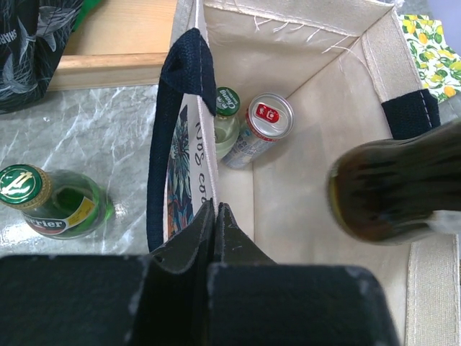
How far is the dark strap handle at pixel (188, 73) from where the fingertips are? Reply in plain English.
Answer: The fingertips are 7.0 centimetres from the dark strap handle at pixel (188, 73).
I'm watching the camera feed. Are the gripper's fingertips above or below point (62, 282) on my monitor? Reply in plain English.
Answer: In the shot, the gripper's fingertips are above point (62, 282).
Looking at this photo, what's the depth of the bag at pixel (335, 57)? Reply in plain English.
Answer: Depth: 23.3 centimetres.
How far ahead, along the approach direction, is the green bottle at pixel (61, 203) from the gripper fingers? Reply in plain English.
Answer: Approx. 3.7 centimetres.
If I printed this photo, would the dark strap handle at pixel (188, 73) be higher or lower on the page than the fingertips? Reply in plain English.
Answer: The dark strap handle at pixel (188, 73) is higher in the photo.
